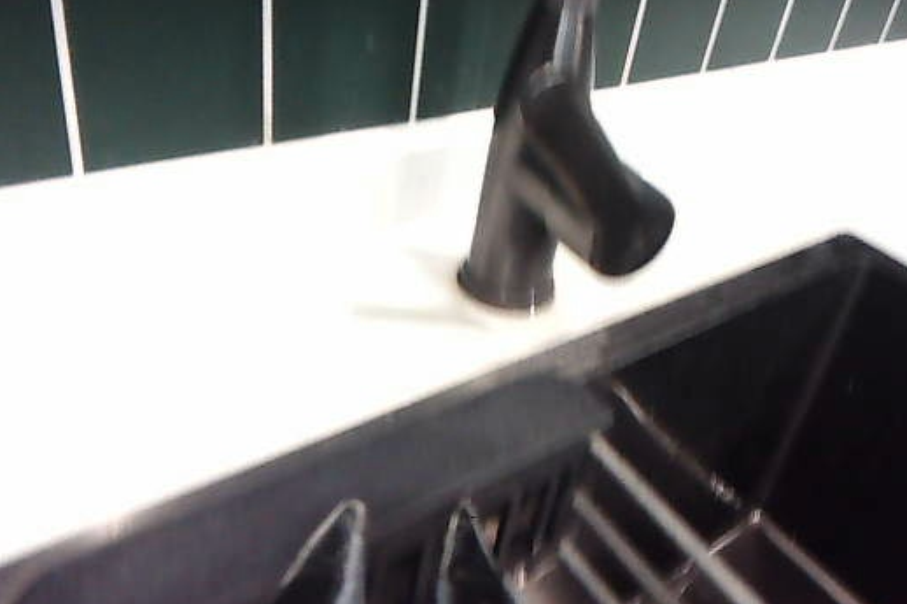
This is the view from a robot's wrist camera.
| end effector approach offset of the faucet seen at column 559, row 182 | 0.210 m. |
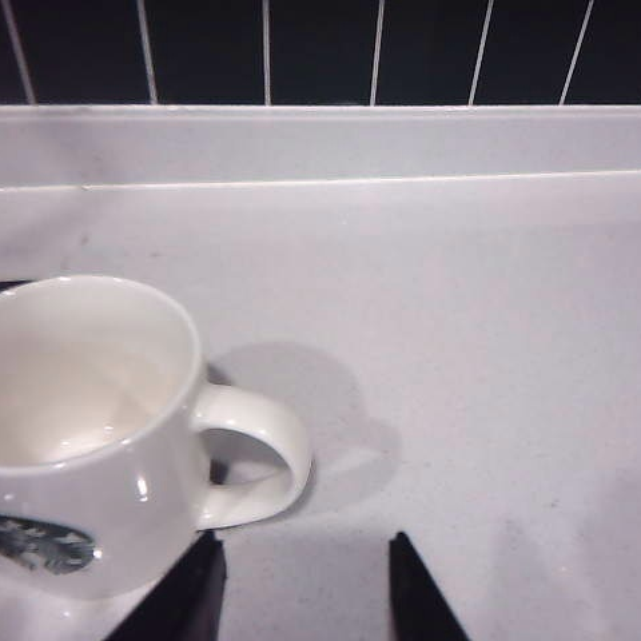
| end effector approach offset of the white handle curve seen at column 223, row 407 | 0.095 m. |
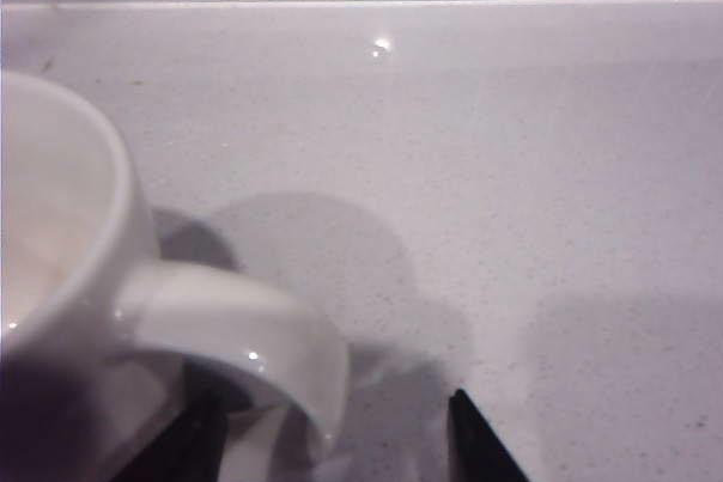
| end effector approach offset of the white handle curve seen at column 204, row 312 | 0.006 m. |
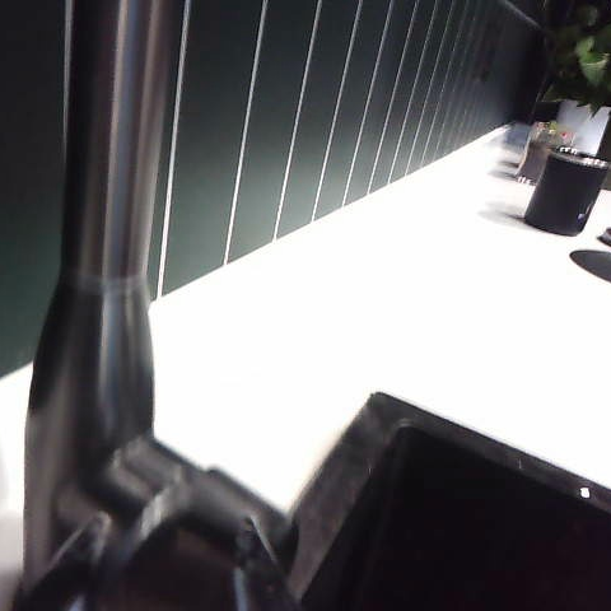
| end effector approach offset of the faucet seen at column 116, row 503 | 0.055 m. |
